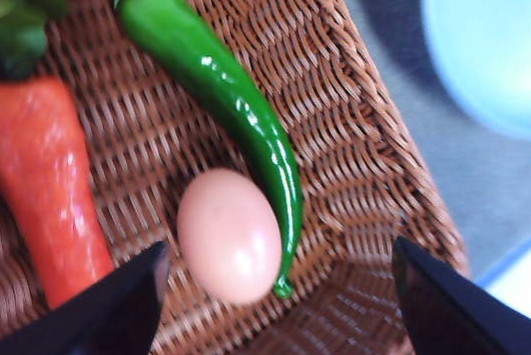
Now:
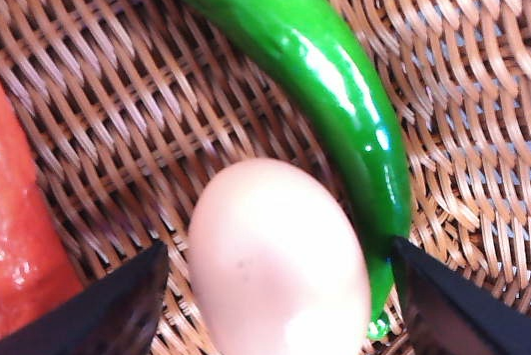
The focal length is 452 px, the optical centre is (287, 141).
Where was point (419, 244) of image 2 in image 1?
[310, 244]
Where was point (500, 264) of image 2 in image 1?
[355, 254]
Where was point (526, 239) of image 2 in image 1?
[367, 233]
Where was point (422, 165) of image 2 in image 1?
[309, 193]
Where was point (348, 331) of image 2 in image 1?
[270, 256]
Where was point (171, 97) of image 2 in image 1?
[165, 141]
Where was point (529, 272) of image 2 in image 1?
[370, 254]
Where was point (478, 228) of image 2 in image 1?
[342, 232]
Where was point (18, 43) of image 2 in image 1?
[82, 104]
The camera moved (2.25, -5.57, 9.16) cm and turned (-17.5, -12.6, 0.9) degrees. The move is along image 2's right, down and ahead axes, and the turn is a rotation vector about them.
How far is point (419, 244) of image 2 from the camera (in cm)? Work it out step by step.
Match in image 1: (310, 244)
Lens distortion: small
Without the rotation = (310, 244) rotated by (17.5, 12.6, -0.9) degrees = (412, 104)
Disparity in y = 104 - 244 = -140 px
Pixels from centre = 104 - 141 = -37 px
Depth = (focal length * move down - pixels from centre * move ahead) / disparity = (452 * (-5.57) - (-37) * 9.16) / (-140) = (-2517.64 - (-338.92)) / (-140) = -2178.72 / (-140) = 15.6 cm
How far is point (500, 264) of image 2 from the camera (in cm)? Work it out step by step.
Match in image 1: (355, 254)
Lens distortion: small
Without the rotation = (355, 254) rotated by (17.5, 12.6, -0.9) degrees = (460, 114)
Disparity in y = 114 - 264 = -150 px
Pixels from centre = 114 - 141 = -27 px
Depth = (focal length * move down - pixels from centre * move ahead) / disparity = (452 * (-5.57) - (-27) * 9.16) / (-150) = (-2517.64 - (-247.32)) / (-150) = -2270.32 / (-150) = 15.1 cm
